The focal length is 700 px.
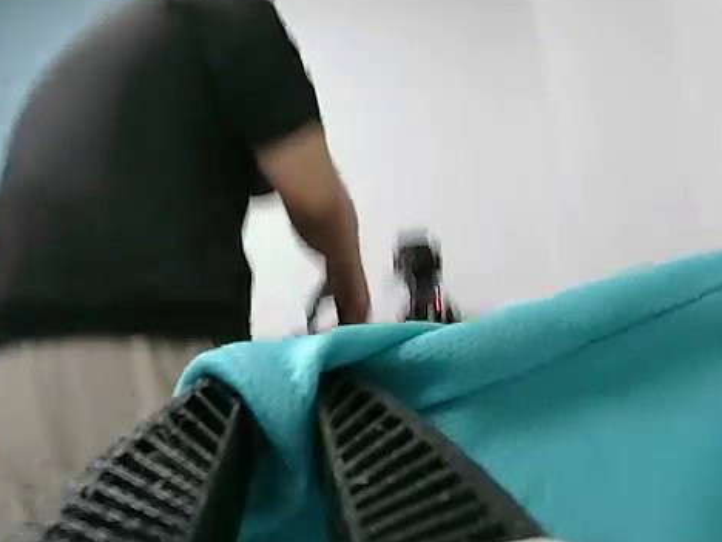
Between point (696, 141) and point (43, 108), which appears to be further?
point (696, 141)

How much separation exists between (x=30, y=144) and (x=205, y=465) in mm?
734

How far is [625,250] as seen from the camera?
136.5cm

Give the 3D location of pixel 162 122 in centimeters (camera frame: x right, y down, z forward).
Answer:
(-20.5, -15.3, 71.1)

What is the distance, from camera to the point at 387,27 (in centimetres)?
163.9

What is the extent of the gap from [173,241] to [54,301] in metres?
0.130

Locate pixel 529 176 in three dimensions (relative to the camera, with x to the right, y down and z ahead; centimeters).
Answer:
(36.1, -20.3, 153.0)

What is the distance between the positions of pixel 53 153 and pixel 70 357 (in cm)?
21.1

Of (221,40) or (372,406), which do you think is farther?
(221,40)

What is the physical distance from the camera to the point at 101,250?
0.685 m

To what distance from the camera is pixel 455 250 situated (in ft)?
5.166

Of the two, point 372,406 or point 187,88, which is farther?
point 187,88

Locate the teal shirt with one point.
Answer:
(641,403)

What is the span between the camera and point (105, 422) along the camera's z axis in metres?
0.670

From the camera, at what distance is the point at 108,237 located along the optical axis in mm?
687

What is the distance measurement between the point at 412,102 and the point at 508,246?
394 millimetres

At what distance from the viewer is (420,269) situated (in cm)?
91.0

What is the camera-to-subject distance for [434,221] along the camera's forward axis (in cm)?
159.0
